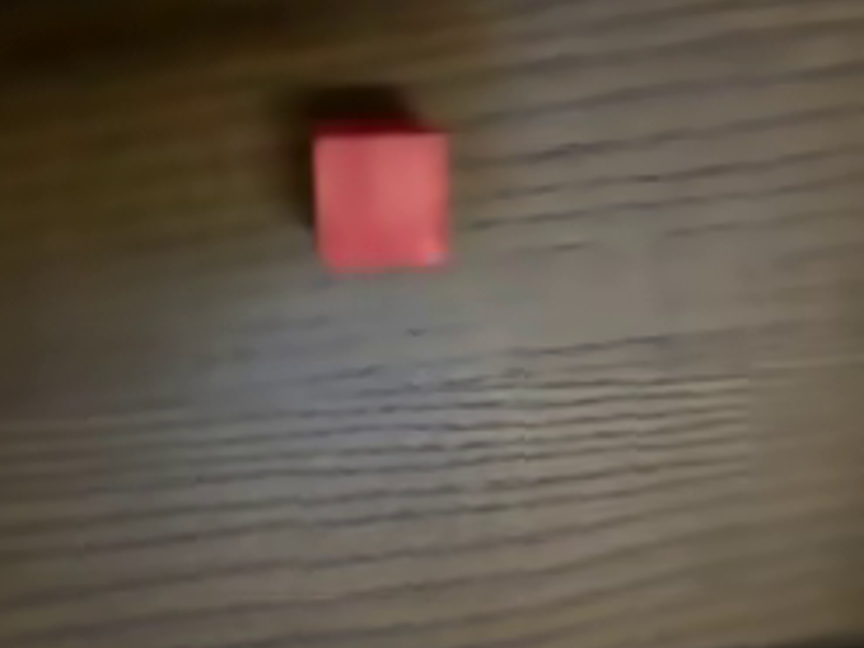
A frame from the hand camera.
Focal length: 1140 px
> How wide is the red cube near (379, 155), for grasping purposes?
About 2.5 cm.
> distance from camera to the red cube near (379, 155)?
About 21.9 cm.
